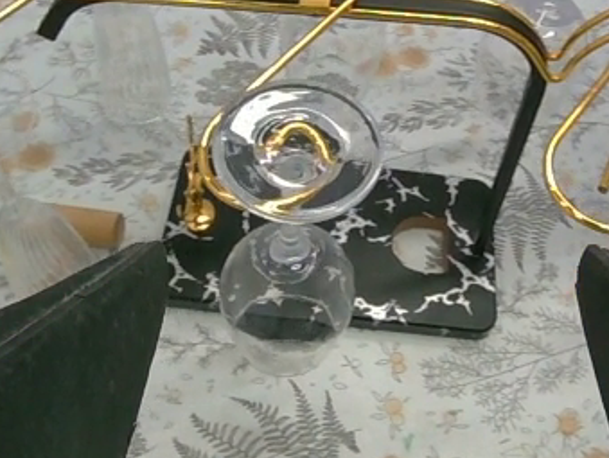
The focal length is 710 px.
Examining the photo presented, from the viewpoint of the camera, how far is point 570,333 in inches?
21.77

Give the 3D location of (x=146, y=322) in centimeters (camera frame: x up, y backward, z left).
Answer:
(-1.8, -14.4, 3.1)

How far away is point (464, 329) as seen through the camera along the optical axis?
1.746ft

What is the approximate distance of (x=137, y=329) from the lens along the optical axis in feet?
0.453

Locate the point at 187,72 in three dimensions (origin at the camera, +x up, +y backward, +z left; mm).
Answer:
(146, -663, 108)

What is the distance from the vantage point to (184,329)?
0.545 m

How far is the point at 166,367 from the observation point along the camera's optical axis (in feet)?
1.741

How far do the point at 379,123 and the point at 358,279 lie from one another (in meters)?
0.171

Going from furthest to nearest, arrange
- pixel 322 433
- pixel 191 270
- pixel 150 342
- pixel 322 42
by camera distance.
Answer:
pixel 322 42, pixel 191 270, pixel 322 433, pixel 150 342

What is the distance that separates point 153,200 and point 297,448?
0.231 m

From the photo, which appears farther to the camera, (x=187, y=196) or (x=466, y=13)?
(x=187, y=196)

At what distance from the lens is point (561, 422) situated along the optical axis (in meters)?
0.518

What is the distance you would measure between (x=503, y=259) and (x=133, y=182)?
316 mm

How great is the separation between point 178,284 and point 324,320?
183 millimetres

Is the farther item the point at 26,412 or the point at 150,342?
the point at 150,342

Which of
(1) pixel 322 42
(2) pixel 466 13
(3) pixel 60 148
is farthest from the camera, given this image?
(1) pixel 322 42

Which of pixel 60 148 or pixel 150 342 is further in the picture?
pixel 60 148

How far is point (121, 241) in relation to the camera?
575mm

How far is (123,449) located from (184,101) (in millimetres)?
543

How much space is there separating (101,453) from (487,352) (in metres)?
0.459

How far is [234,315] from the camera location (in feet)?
1.302

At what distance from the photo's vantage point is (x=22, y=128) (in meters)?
0.625

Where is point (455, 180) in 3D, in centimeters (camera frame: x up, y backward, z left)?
(4.2, -59.5, -13.0)
